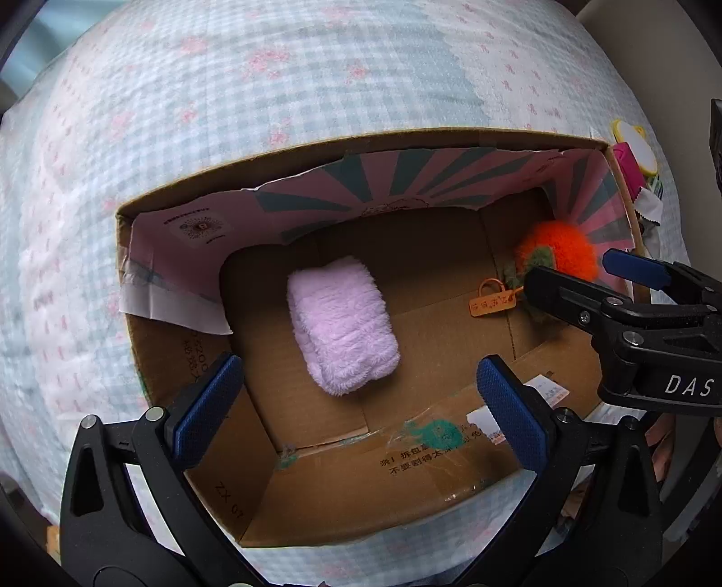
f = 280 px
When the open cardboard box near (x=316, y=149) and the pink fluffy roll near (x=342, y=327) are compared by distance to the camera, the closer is the open cardboard box.
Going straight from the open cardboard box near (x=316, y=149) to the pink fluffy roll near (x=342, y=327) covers 85 millimetres.
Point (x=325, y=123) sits 202 millimetres from the camera.
